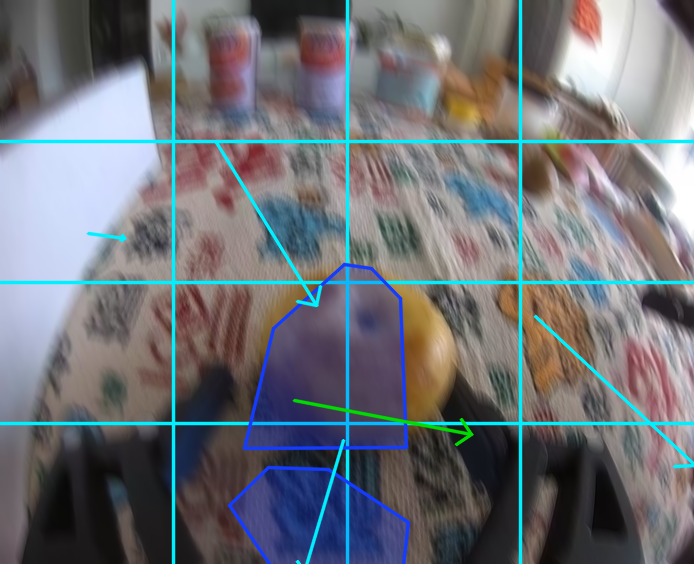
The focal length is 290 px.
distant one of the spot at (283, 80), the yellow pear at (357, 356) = spot at (283, 80)
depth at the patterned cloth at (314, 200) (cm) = 20
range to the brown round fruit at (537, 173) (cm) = 26
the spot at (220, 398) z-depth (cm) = 9
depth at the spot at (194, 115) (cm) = 30
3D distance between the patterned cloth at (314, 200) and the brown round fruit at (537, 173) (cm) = 25
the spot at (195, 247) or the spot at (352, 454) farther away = spot at (195, 247)
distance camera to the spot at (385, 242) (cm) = 18
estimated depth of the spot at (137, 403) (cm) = 10
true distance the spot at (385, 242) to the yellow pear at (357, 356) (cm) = 12
